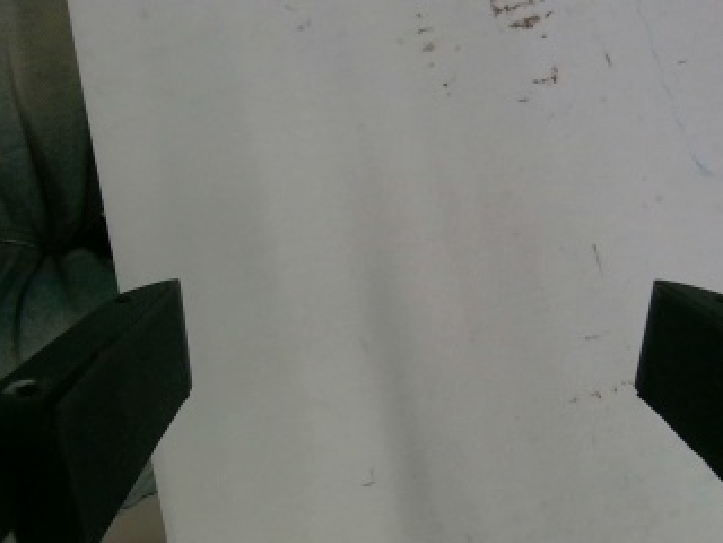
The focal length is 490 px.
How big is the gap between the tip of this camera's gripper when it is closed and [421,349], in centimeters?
13.5

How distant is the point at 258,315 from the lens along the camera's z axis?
245mm

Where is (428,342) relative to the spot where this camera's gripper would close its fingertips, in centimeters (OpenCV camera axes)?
(2.3, 2.9, 13.0)

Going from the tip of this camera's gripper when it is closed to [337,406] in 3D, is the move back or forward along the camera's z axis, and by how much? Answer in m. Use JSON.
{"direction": "forward", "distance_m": 0.127}

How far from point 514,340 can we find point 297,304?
109 mm

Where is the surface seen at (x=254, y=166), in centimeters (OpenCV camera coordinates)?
(-5.5, -5.4, 25.4)

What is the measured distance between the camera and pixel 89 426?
65 millimetres

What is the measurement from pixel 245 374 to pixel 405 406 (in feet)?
0.26

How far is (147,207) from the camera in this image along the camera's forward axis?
0.829 ft

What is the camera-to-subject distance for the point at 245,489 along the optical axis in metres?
0.23

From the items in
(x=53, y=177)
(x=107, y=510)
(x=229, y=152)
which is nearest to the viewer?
(x=107, y=510)

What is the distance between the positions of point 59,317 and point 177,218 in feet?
0.57

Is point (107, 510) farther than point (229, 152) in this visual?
No

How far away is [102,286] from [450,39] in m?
0.30

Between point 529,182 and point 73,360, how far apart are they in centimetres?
23.0

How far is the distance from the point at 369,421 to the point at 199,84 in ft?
0.64

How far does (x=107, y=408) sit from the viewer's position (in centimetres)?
6.9

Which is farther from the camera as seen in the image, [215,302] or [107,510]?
[215,302]

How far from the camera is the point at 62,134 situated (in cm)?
40.3

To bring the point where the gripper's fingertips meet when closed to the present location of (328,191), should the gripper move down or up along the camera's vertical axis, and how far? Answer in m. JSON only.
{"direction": "up", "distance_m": 0.047}

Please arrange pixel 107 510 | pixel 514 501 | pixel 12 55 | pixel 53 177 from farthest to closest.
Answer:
1. pixel 53 177
2. pixel 12 55
3. pixel 514 501
4. pixel 107 510

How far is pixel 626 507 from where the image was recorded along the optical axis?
0.23 meters

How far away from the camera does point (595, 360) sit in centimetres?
24.0

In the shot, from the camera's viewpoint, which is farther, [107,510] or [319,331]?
[319,331]

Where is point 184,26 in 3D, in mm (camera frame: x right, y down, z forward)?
(-95, -132, 264)

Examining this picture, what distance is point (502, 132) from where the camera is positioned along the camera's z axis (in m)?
0.25

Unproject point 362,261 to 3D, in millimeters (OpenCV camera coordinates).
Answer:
(1, -5, 247)
